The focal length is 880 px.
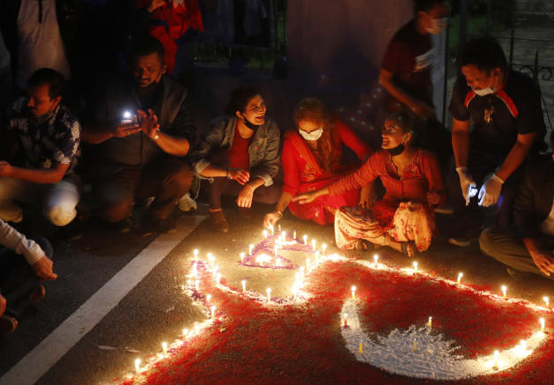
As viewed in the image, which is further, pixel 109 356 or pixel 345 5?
pixel 345 5

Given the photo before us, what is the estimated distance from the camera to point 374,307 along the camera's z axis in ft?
18.0

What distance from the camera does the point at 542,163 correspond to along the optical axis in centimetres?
578

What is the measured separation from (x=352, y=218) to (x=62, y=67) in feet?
8.61

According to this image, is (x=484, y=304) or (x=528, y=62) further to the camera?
(x=528, y=62)

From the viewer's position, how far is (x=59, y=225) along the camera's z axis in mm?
6741

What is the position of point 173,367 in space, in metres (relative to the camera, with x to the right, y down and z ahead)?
(-0.56, 0.95, 4.84)

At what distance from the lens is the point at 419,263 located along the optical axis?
6178 millimetres

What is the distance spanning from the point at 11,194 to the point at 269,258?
6.37ft

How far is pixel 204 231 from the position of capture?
6883mm

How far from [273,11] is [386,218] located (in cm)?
252

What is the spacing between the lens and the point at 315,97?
7.69 meters

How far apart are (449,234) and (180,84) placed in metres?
2.45

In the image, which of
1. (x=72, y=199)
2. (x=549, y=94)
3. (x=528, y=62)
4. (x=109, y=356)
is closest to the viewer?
(x=109, y=356)

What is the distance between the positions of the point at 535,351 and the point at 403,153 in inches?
74.2

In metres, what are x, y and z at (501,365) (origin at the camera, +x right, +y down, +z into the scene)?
(1.23, 0.95, 4.79)

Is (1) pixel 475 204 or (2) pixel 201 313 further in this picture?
(1) pixel 475 204

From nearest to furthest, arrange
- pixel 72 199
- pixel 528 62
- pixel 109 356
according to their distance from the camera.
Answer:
pixel 109 356 → pixel 72 199 → pixel 528 62

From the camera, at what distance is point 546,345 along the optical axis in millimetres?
4979

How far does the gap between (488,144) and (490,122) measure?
0.21 metres

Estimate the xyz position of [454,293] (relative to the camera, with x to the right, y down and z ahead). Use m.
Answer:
(1.15, 0.66, 5.68)

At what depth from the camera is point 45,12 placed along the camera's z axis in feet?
22.5

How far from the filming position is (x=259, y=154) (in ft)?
22.9
